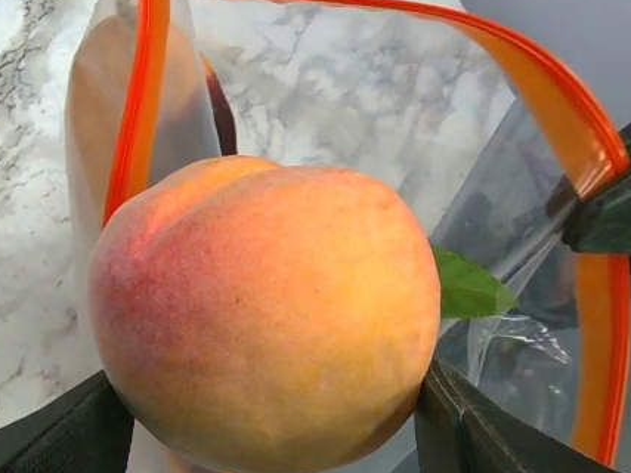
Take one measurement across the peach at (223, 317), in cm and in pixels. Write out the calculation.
Physical span ≈ 6.5 cm
Edge pixels: (90, 317), (438, 317)
Span in the image = 438 − 90 = 348 px
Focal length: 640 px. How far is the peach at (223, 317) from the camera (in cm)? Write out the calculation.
Distance = focal length × physical span ÷ span in the image = 640 × 6.5 ÷ 348 = 12.0 cm
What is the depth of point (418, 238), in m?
0.12
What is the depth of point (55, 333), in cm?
31.7
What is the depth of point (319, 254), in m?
0.11
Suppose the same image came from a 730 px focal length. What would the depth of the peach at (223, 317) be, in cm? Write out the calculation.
Distance = focal length × physical span ÷ span in the image = 730 × 6.5 ÷ 348 = 13.6 cm
